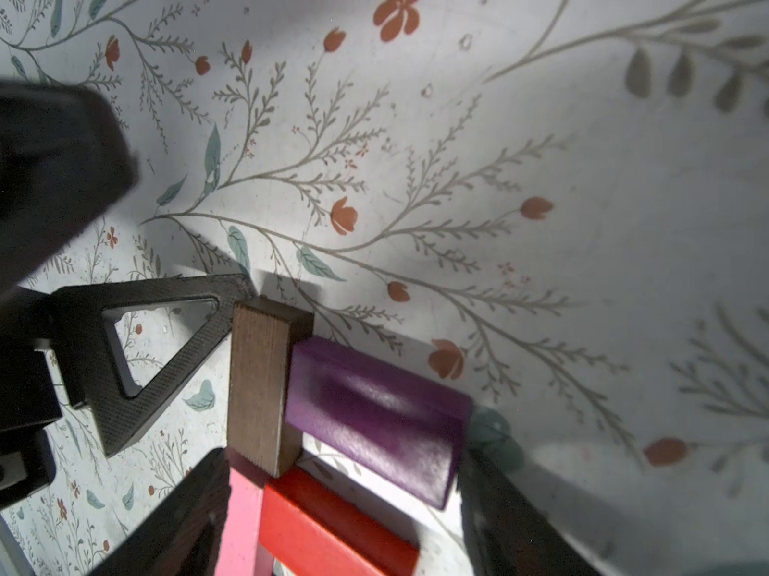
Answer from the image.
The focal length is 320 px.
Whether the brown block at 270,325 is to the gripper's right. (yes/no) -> no
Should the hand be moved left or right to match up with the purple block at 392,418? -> I'm going with right.
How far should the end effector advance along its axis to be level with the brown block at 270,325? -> Roughly 3.6 cm.
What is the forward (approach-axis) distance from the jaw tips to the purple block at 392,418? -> The purple block at 392,418: 0.6 cm.
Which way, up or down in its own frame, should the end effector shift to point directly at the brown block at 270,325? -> Move the gripper up.
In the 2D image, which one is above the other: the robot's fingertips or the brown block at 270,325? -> In the 2D image, the brown block at 270,325 is above the robot's fingertips.
